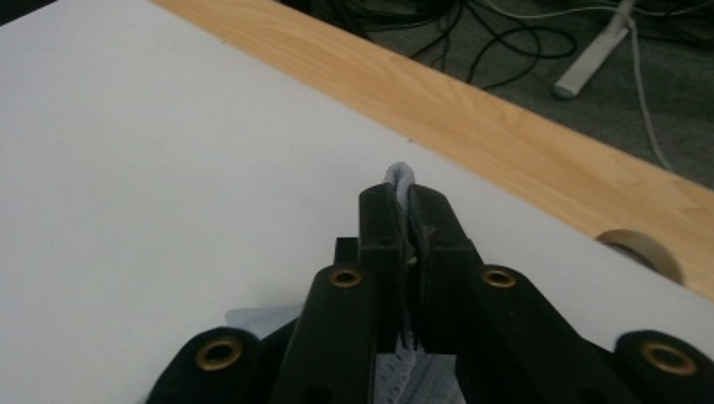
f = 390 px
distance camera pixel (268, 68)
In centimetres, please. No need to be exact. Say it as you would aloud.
thirty-two centimetres

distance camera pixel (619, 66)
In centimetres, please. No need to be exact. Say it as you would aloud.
one hundred twenty-eight centimetres

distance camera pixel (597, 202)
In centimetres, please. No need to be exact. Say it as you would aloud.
twenty-five centimetres

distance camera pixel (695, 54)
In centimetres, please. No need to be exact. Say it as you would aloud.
one hundred thirty-one centimetres

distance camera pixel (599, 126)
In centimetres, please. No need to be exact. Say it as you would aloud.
one hundred fourteen centimetres

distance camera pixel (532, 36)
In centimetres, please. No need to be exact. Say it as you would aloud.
one hundred forty centimetres

